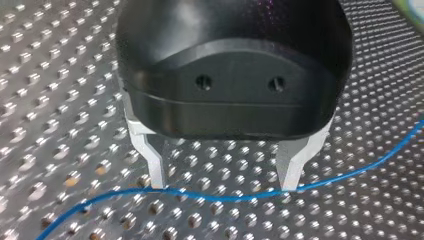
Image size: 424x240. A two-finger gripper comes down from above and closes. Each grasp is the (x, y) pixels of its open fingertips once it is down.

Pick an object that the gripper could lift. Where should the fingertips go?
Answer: [[267, 181], [274, 207]]

